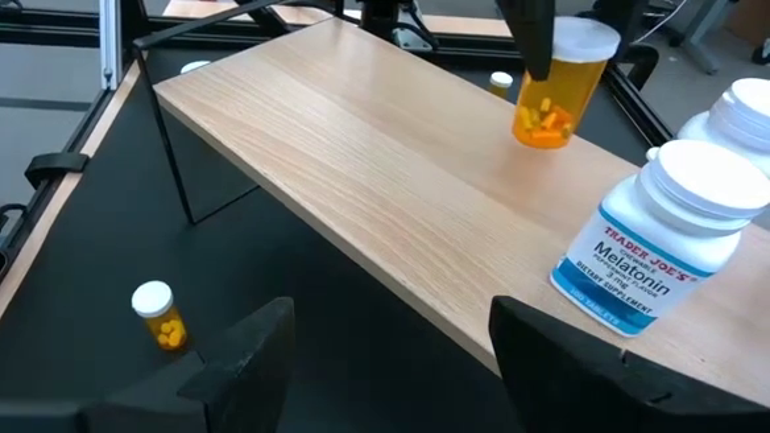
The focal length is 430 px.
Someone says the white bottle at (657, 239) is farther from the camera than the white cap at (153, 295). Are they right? no
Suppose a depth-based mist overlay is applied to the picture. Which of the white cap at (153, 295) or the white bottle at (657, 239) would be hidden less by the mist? the white bottle
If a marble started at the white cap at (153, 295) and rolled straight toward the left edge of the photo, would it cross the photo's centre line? no
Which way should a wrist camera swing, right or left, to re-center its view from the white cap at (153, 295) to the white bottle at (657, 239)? right
